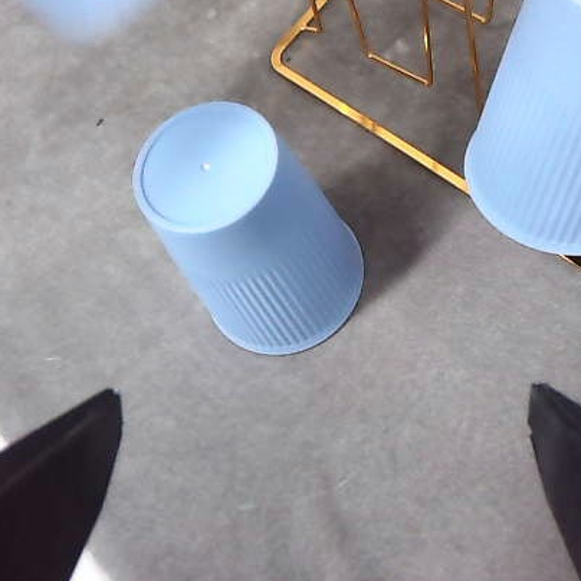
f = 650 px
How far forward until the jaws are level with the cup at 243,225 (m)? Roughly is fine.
0.11 metres

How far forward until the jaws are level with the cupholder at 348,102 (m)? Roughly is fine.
0.27 metres

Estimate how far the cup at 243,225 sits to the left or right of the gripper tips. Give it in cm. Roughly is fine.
3 centimetres to the left

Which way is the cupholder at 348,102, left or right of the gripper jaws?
right

